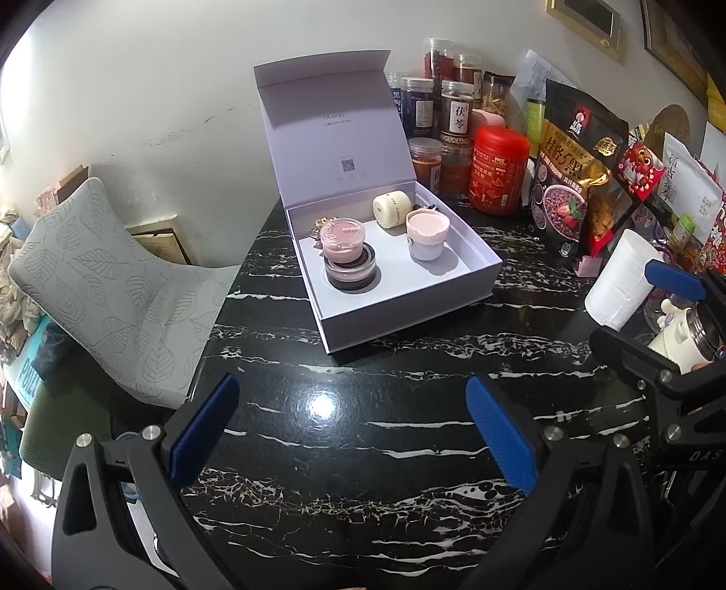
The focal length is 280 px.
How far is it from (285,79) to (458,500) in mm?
592

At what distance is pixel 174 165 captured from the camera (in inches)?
24.59

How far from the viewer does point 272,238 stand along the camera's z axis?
0.45 m

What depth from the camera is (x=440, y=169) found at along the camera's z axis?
17.56 inches

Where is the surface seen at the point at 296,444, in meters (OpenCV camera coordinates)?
(-0.055, 0.146, 0.233)

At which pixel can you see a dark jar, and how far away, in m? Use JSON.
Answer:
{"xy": [351, 272], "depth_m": 0.338}

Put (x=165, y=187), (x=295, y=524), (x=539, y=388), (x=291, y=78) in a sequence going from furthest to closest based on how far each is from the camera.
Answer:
(x=165, y=187) > (x=291, y=78) > (x=539, y=388) > (x=295, y=524)

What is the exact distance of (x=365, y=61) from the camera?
0.35 m

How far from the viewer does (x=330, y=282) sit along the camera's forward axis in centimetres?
36.3

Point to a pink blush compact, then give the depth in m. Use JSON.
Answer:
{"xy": [342, 232], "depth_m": 0.335}

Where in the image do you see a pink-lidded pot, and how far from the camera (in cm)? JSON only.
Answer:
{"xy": [426, 236], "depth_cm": 33.6}

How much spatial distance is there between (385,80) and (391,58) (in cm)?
9.3

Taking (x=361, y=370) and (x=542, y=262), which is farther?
(x=542, y=262)

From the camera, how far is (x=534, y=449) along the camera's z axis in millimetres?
58

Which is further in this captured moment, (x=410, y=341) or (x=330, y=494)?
(x=410, y=341)

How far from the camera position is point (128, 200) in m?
0.70

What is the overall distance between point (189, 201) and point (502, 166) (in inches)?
32.33

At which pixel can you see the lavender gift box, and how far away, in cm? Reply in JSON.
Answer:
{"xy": [408, 299], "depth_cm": 28.0}

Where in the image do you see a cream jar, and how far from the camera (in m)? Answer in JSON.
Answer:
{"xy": [390, 209], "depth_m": 0.400}

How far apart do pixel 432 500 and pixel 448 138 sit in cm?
53.2

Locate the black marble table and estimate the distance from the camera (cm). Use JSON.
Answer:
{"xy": [363, 454], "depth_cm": 22.4}

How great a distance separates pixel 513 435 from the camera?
0.225ft

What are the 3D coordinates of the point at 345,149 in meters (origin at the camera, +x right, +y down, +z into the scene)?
(-0.015, -0.223, 0.399)
